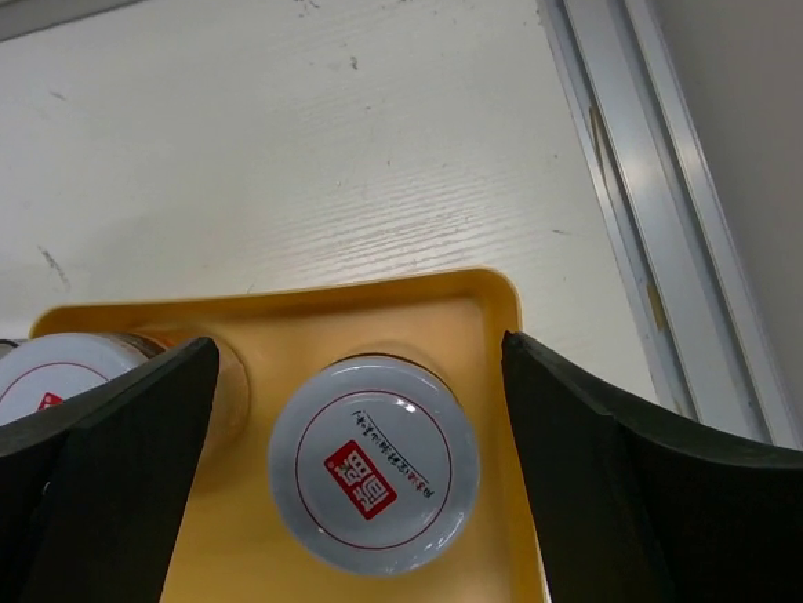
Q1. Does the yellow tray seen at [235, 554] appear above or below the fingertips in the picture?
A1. The yellow tray seen at [235, 554] appears below the fingertips in the picture.

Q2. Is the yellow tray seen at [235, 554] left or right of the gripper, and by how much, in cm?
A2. That's 6.0 centimetres left.

